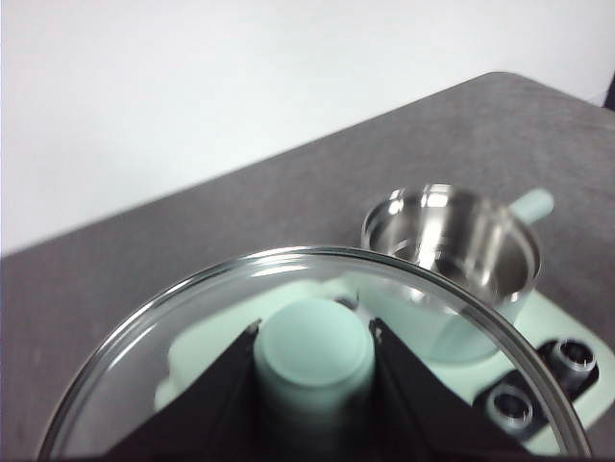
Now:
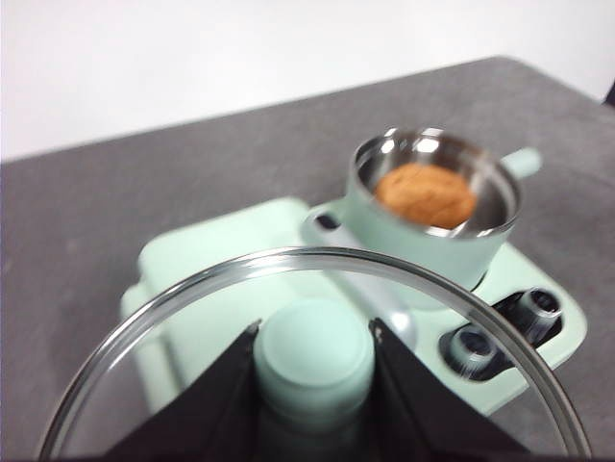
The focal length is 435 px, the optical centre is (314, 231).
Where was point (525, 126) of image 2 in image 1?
[529, 146]
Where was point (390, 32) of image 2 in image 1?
[383, 68]
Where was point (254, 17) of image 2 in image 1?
[249, 77]
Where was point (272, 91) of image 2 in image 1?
[273, 142]
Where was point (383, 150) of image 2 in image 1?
[391, 211]
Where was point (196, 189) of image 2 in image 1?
[210, 256]
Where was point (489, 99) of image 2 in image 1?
[490, 120]
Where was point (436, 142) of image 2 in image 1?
[445, 197]
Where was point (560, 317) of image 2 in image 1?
[596, 367]
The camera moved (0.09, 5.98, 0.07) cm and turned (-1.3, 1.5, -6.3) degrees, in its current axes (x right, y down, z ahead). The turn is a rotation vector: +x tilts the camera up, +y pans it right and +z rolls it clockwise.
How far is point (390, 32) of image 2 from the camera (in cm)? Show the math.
Match in image 1: (383, 68)
Lens distortion: small
Corrected for the turn = (383, 68) rotated by (1.3, -1.5, 6.3) degrees = (390, 65)
Disparity in y = 65 - 32 = 33 px
Pixels from centre = 65 - 231 = -166 px
Depth = (focal length * move down - pixels from centre * move ahead) / disparity = (435 * 5.98 - (-166) * 0.07) / 33 = (2601.3 - (-11.62)) / 33 = 2612.92 / 33 = 79.2 cm
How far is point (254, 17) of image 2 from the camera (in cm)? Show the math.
Match in image 1: (249, 77)
Lens distortion: small
Corrected for the turn = (249, 77) rotated by (1.3, -1.5, 6.3) degrees = (255, 58)
Disparity in y = 58 - 17 = 41 px
Pixels from centre = 58 - 231 = -173 px
Depth = (focal length * move down - pixels from centre * move ahead) / disparity = (435 * 5.98 - (-173) * 0.07) / 41 = (2601.3 - (-12.11)) / 41 = 2613.41 / 41 = 63.7 cm
